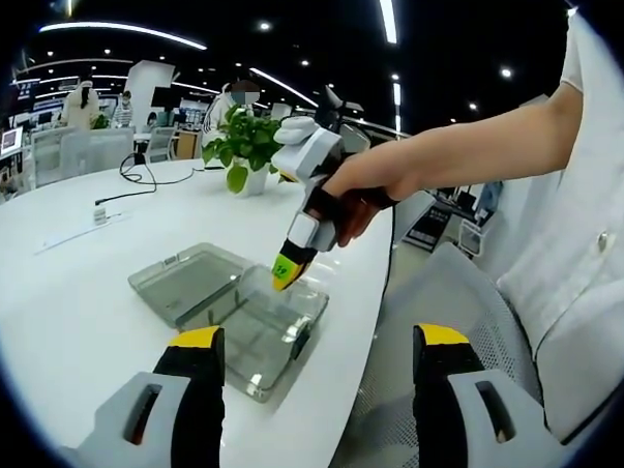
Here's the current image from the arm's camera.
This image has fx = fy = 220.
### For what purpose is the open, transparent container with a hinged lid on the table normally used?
It is normally used for storing and organising small items.

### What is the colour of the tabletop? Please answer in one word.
White

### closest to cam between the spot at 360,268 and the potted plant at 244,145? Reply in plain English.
The spot at 360,268 is closer.

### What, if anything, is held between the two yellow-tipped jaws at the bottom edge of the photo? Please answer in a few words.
Nothing; the jaws are empty.

